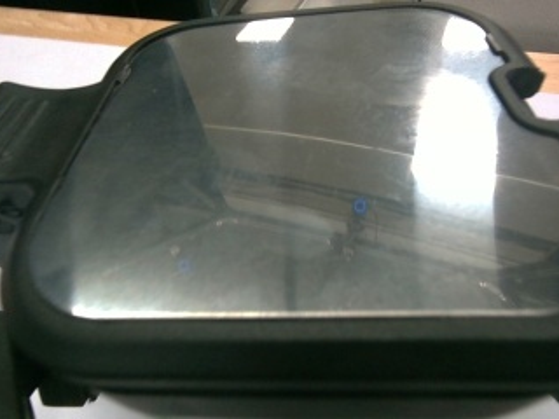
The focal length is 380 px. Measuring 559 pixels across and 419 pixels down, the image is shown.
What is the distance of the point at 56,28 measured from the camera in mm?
328

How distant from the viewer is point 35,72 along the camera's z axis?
0.818ft

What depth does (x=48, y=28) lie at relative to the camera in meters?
0.33

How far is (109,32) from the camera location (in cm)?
31.7

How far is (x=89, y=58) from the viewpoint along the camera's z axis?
255 millimetres

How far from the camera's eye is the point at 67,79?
0.24 metres

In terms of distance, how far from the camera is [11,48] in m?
0.28

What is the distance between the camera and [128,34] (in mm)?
311
